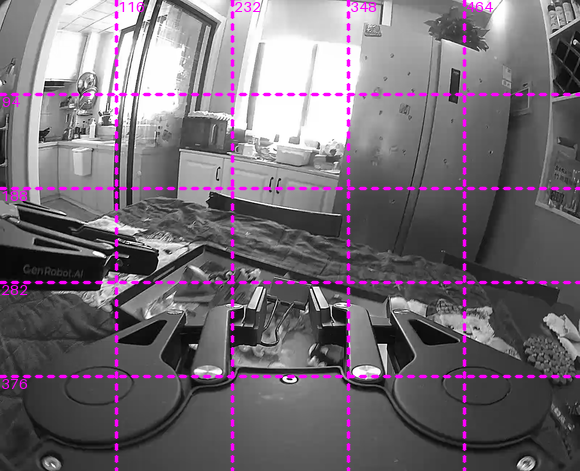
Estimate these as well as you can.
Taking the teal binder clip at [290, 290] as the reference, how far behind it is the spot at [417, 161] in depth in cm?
114 centimeters
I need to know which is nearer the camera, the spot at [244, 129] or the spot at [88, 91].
the spot at [244, 129]
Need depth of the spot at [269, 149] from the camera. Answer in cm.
214 centimeters
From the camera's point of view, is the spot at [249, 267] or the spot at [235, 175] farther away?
the spot at [235, 175]
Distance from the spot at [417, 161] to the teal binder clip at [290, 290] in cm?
139 centimeters
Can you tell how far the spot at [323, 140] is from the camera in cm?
215 centimeters
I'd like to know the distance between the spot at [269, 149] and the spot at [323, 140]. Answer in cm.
45 centimeters
